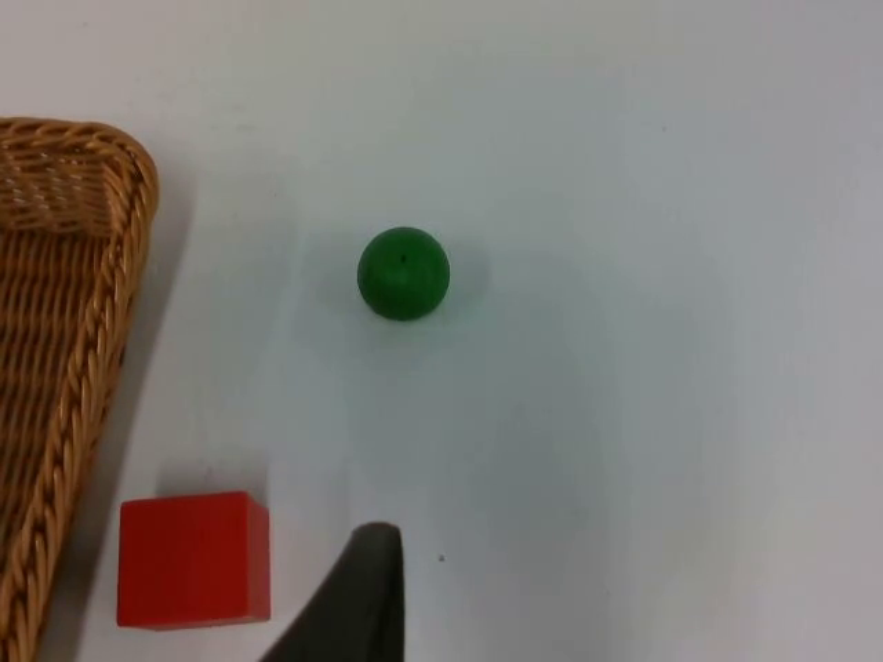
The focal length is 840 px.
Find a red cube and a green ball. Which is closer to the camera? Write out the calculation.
Red cube: pixel (195, 559), depth ≈ 32.5 cm
Green ball: pixel (403, 273), depth ≈ 38.6 cm
Depths: 32.5 < 38.6
Closer: red cube
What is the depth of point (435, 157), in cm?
44.9
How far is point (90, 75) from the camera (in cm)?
46.6
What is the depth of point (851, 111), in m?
0.461
